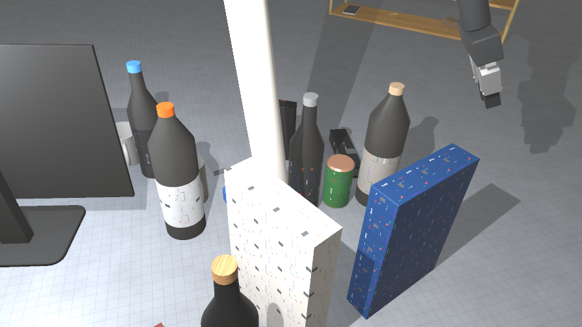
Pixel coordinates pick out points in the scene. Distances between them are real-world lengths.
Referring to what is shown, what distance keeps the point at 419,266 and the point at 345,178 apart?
0.249 m

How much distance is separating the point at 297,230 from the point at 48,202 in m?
0.737

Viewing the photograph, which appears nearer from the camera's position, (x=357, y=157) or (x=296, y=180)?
(x=296, y=180)

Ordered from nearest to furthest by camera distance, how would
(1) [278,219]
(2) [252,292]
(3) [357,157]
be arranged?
(1) [278,219] → (2) [252,292] → (3) [357,157]

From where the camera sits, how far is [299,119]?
1281mm

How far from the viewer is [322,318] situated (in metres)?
0.616

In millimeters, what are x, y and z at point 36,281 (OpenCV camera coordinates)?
(-497, 231, 766)

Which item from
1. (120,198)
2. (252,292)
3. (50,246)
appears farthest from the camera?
(120,198)

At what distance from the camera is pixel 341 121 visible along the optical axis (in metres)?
1.281

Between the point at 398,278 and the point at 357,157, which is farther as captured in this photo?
the point at 357,157

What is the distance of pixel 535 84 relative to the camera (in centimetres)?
155.8

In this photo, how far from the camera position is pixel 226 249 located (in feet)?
2.779

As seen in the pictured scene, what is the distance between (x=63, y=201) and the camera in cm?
94.3

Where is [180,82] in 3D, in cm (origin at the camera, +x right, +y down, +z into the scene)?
(-40.9, -29.8, 145.0)

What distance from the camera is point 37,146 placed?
0.713m

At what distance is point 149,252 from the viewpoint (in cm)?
83.4

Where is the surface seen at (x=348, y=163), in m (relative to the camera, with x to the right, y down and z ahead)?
(0.132, -0.001, 0.904)

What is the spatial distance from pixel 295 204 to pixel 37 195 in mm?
571

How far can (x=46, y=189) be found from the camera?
0.775 m

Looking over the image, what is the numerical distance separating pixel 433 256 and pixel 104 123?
0.666 meters

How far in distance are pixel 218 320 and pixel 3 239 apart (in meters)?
0.608

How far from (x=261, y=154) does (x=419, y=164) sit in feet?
0.850

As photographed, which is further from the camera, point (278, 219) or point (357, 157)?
point (357, 157)
